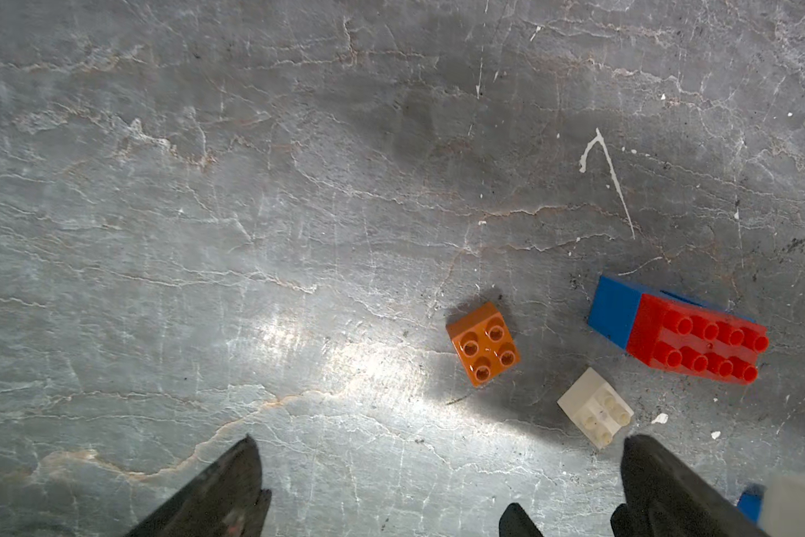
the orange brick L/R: right
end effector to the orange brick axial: 103 millimeters
